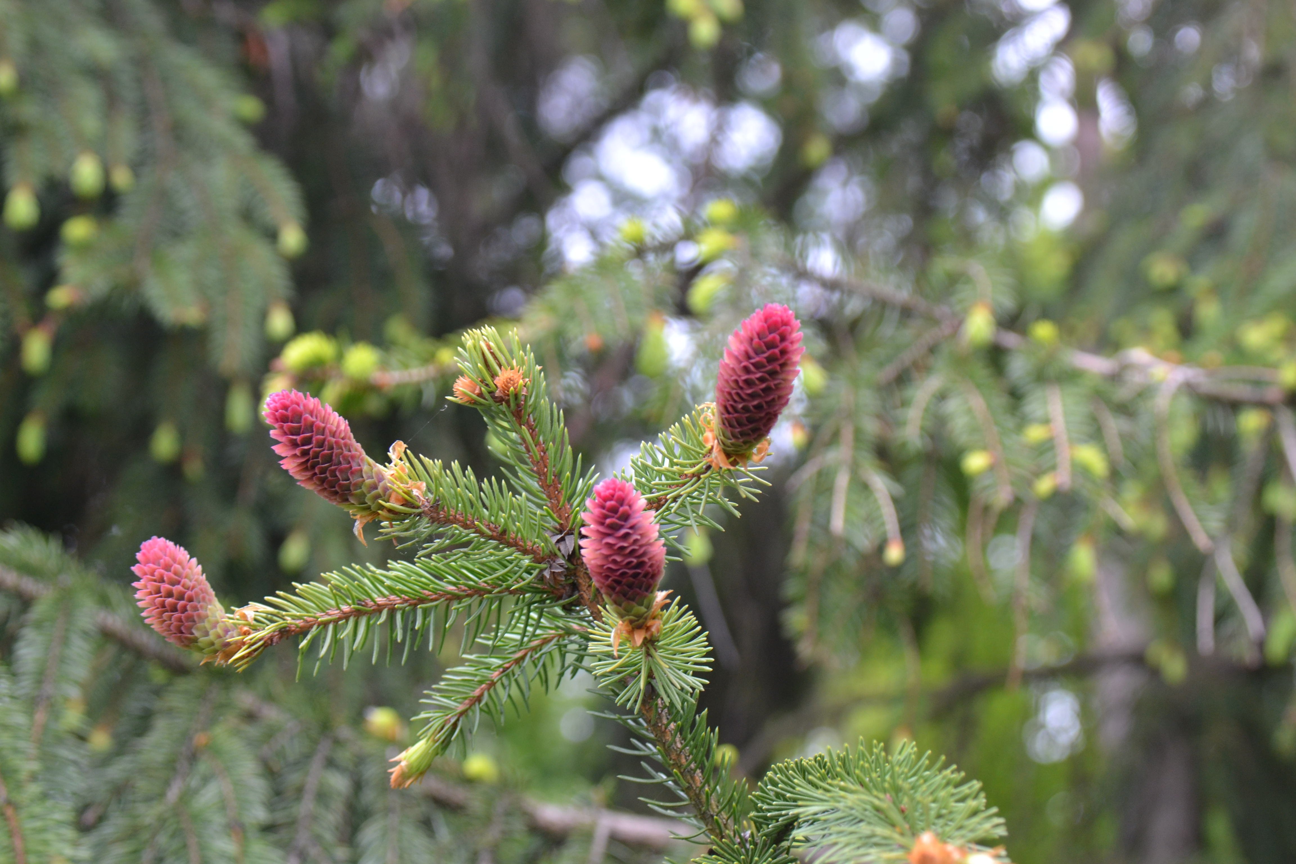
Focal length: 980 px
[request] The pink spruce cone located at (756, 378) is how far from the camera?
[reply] Relative to the camera, the pink spruce cone located at (756, 378) sits at a depth of 9.9 inches.
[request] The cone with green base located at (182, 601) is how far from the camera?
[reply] Relative to the camera, the cone with green base located at (182, 601) sits at a depth of 10.2 inches.
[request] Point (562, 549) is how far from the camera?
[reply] Relative to the camera, point (562, 549) sits at a depth of 11.4 inches.
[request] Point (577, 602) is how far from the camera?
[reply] Relative to the camera, point (577, 602) sits at a depth of 11.5 inches.
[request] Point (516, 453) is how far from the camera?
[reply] Relative to the camera, point (516, 453) sits at a depth of 11.5 inches.
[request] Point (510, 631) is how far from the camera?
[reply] Relative to the camera, point (510, 631) sits at a depth of 11.5 inches.
